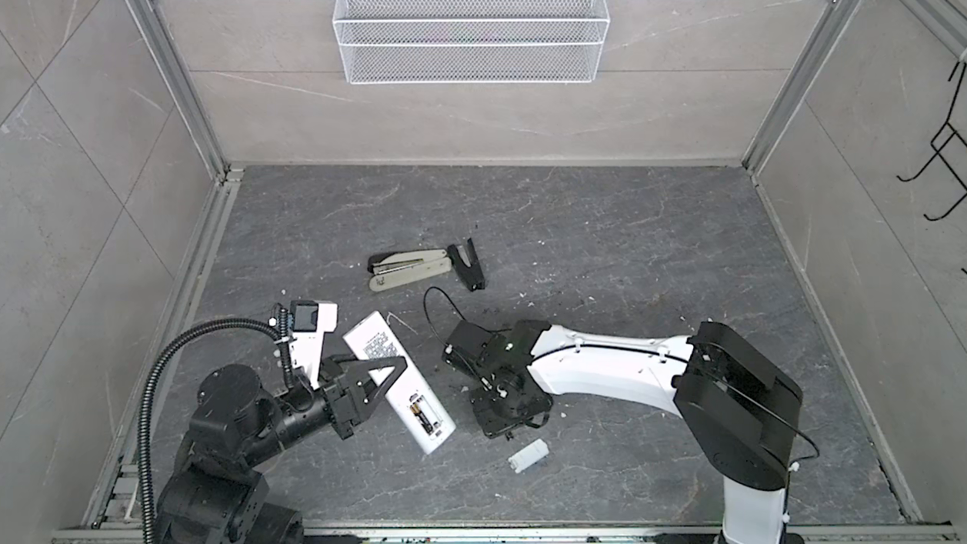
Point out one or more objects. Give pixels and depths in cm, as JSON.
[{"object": "white remote battery cover", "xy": [531, 454], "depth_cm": 84.6}, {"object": "white wire mesh basket", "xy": [381, 39], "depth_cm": 89.8}, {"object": "grey black stapler", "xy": [390, 268], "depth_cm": 103.0}]
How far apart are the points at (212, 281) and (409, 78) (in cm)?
52.7
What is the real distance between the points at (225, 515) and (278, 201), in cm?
74.3
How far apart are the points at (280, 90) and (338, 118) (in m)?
0.13
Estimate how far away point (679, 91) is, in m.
1.12
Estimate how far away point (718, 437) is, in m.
0.48
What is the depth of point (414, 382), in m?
0.67
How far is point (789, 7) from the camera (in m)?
0.99
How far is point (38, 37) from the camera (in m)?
0.74
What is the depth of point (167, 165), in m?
1.07
